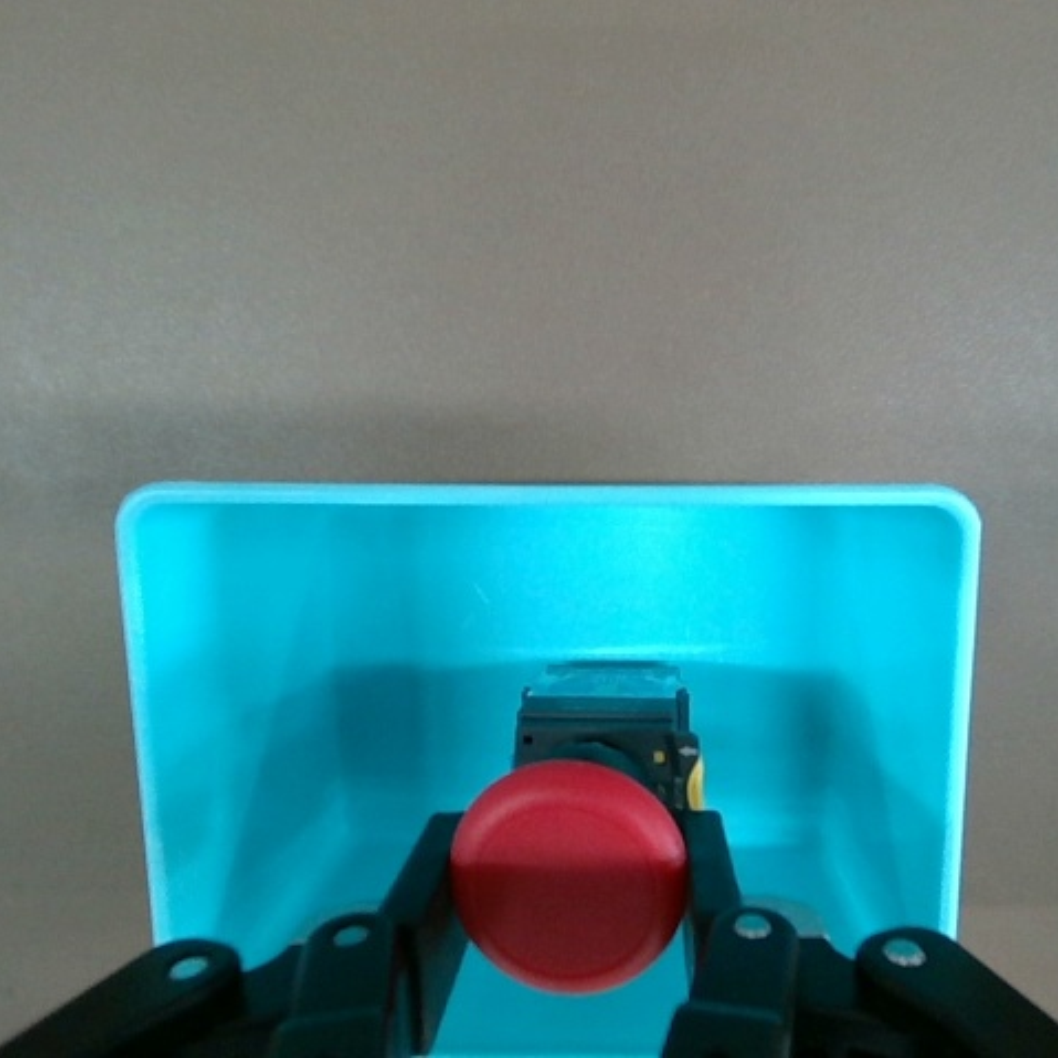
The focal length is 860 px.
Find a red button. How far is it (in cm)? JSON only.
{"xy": [566, 853], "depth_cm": 13.2}
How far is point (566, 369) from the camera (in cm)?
20.4
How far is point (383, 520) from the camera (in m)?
0.21
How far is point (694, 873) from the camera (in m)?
0.14
